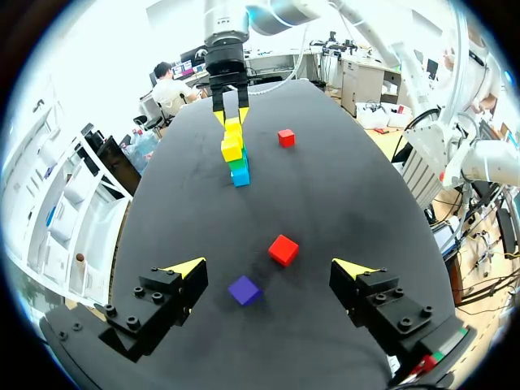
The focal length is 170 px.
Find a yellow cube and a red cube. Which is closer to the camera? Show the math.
Yellow cube: pixel (230, 146), depth ≈ 28.1 cm
Red cube: pixel (284, 249), depth ≈ 22.4 cm
Depths: 22.4 < 28.1
Closer to the camera: red cube
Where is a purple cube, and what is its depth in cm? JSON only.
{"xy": [244, 292], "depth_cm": 19.5}
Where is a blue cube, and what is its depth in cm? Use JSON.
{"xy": [239, 175], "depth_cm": 31.9}
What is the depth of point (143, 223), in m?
0.320
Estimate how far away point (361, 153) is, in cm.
35.2
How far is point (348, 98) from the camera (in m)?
1.775
